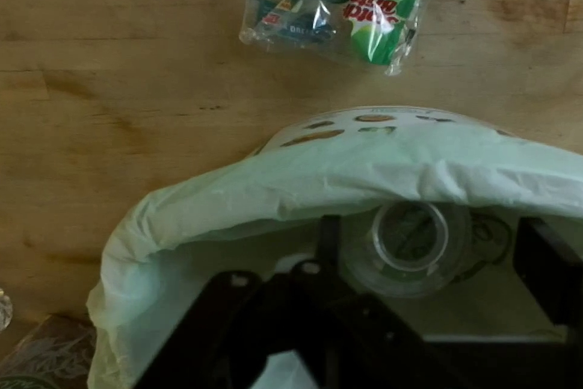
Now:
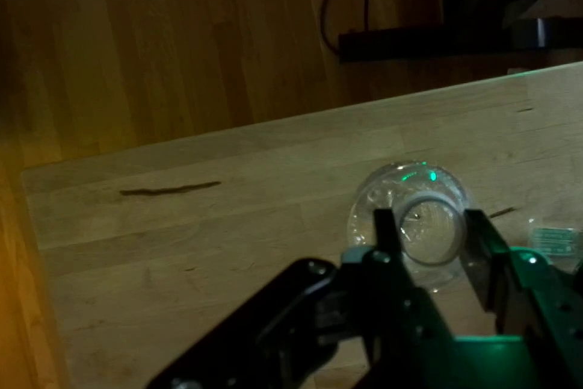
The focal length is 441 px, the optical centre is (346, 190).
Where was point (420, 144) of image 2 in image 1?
out of view
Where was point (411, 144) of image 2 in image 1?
out of view
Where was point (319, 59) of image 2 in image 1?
out of view
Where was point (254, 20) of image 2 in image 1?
out of view
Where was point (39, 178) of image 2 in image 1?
out of view
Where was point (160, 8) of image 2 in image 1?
out of view
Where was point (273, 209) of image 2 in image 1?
out of view
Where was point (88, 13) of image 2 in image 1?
out of view
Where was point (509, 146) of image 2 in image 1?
out of view
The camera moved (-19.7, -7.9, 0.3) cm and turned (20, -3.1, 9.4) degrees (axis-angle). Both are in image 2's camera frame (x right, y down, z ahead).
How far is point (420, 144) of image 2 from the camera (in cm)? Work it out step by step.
Same point in image 1: out of view, so can't triangulate
Depth by eye ~ 34.7 cm
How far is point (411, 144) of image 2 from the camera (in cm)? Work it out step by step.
Same point in image 1: out of view, so can't triangulate
Depth by eye ~ 34.7 cm
